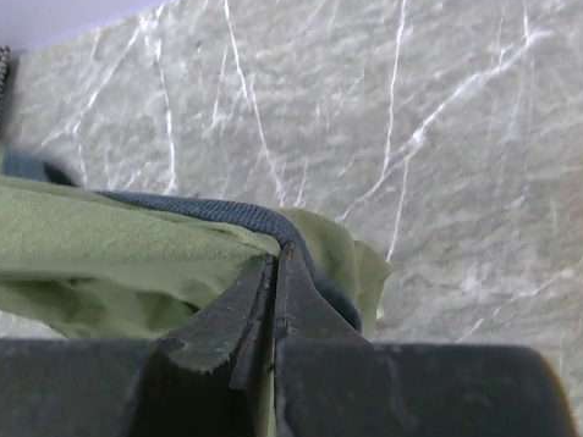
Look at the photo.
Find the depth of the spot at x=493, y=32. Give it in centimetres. 44.2
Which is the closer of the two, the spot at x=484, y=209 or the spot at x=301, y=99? spot at x=484, y=209
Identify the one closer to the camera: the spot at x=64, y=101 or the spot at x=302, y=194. spot at x=302, y=194
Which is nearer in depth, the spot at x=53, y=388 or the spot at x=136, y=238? spot at x=53, y=388
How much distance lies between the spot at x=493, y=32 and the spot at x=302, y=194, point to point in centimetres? 23.6
